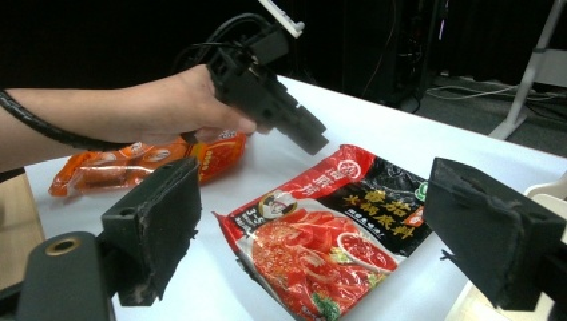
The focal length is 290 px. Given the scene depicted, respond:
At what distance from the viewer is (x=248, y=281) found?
262mm

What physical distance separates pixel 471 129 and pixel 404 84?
1.449 ft

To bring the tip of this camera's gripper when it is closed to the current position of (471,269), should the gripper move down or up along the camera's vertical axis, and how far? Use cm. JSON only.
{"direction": "down", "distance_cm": 2.3}

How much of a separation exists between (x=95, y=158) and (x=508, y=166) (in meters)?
0.546

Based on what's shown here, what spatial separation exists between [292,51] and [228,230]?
1478 mm

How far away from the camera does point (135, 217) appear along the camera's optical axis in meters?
0.064

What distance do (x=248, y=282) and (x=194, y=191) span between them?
0.645 ft

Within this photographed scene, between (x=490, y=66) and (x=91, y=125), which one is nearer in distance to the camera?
(x=91, y=125)

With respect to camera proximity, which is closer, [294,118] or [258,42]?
[258,42]

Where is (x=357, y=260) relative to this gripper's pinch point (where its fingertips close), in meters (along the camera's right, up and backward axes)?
(0.053, -0.076, -0.126)

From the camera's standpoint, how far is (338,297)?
0.706ft

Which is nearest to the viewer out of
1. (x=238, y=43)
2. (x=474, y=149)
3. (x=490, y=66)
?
(x=238, y=43)

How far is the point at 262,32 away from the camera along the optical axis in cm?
25.1

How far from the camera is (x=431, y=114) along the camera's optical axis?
66.48 inches

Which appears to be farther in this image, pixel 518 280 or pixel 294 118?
pixel 294 118

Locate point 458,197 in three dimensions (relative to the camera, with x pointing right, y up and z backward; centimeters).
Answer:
(4.8, -1.0, -8.0)

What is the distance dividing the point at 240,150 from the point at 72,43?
883 mm

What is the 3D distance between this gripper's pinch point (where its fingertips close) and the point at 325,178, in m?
0.215

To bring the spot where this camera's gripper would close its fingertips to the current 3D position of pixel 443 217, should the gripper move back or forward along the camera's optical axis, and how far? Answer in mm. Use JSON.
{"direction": "back", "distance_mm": 26}

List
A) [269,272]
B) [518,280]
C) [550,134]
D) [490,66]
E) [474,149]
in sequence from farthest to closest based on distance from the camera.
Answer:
[490,66]
[550,134]
[474,149]
[269,272]
[518,280]

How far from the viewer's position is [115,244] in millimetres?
65

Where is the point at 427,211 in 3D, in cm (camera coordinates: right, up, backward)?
(4.7, -1.7, -9.4)

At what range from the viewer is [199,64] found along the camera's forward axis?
0.286m

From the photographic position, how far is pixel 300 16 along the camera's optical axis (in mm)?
1499

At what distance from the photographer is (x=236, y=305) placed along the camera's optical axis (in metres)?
0.245

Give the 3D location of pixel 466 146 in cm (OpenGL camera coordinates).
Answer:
(24.6, 1.8, -38.7)

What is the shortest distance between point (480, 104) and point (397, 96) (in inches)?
19.33
